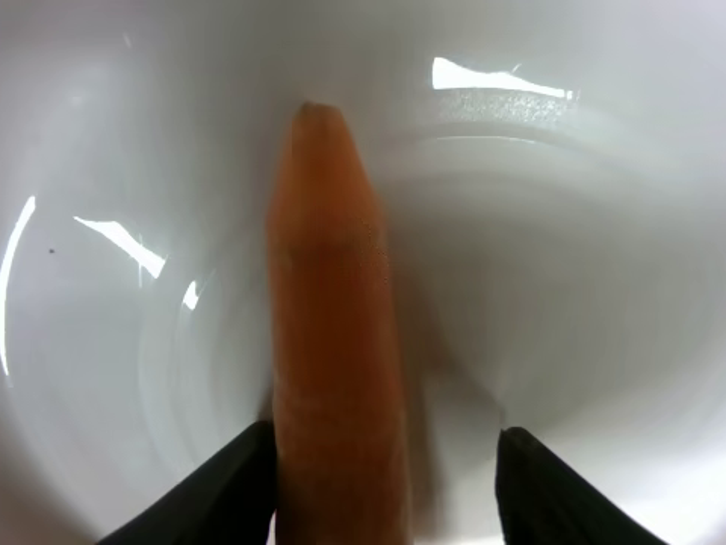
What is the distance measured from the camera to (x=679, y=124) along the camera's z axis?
73mm

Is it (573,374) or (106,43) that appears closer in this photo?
(106,43)

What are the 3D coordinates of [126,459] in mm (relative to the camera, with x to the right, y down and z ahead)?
(-46, 36, 97)

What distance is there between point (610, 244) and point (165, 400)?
0.276ft

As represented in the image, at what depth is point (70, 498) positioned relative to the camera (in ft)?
0.328

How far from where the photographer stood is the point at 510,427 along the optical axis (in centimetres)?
9.9

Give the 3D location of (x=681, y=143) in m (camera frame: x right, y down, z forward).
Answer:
(0.050, -0.020, 0.074)

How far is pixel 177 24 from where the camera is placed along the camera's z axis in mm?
65

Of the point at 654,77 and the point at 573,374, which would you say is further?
the point at 573,374

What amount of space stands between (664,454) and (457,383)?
0.177ft

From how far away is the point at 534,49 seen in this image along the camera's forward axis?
0.224 feet

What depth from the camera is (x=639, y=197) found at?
0.078 meters

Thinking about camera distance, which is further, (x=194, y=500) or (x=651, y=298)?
(x=651, y=298)

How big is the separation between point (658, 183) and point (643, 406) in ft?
0.158

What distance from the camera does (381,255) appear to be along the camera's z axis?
0.077 metres

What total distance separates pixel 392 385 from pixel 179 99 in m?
0.054

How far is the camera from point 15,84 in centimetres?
6.7

